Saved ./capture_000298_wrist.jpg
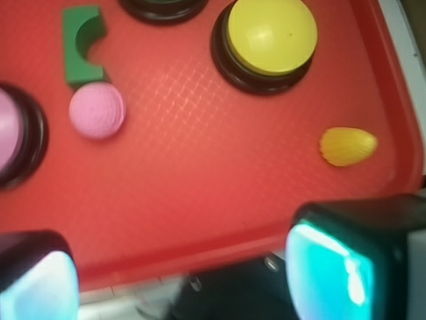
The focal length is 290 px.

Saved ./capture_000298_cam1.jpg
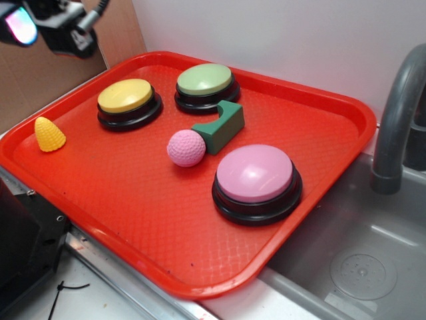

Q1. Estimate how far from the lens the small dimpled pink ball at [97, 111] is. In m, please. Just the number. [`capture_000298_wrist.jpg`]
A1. 0.204

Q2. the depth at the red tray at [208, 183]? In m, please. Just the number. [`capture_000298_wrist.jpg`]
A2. 0.239

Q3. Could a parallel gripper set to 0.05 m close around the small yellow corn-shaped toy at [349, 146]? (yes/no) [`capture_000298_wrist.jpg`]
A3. yes

